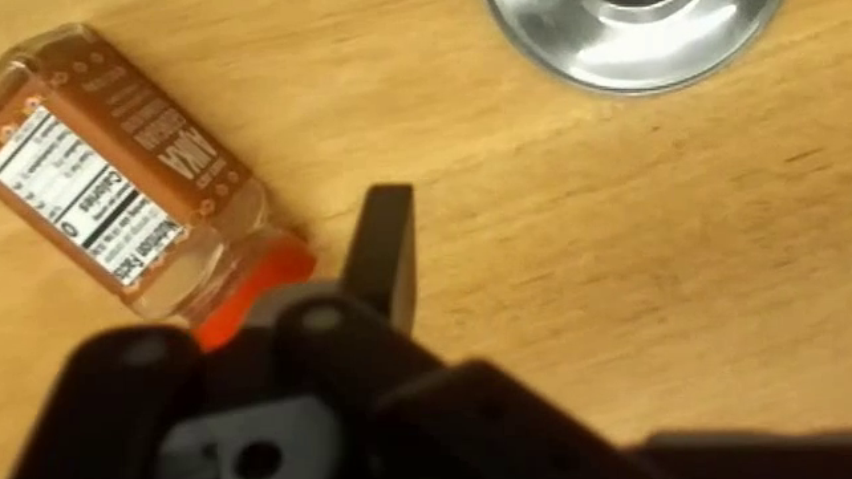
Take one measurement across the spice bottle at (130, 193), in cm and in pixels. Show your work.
Actual size ~ 5.5 cm
Edges: (73, 261), (194, 120)
Size in the image = sqrt((194 - 73)**2 + (261 - 120)**2) = 186 px
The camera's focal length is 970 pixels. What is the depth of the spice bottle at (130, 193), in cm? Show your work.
Depth = focal length * actual size / size in the image = 970 * 5.5 / 186 = 28.7 cm
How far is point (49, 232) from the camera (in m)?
0.28
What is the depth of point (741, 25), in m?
0.29
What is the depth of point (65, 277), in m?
0.34
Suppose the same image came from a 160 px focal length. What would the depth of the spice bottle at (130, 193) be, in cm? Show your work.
Depth = focal length * actual size / size in the image = 160 * 5.5 / 186 = 4.7 cm
